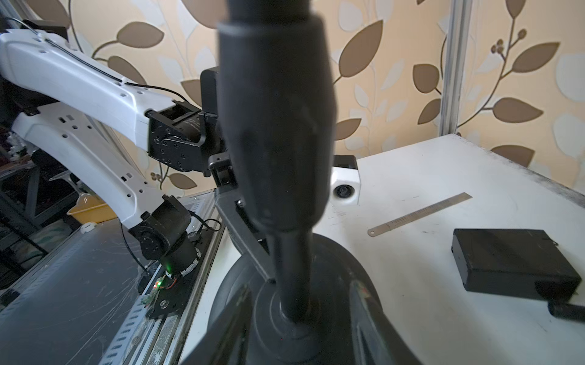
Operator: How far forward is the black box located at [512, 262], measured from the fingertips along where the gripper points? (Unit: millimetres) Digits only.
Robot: 122
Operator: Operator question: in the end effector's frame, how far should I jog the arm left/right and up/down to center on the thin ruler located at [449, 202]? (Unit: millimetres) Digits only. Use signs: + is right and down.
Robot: (302, 134)
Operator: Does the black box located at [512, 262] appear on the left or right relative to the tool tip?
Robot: right
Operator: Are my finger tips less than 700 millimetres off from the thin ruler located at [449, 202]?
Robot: yes
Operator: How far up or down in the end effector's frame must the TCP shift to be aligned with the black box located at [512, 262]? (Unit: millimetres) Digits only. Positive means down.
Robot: 112
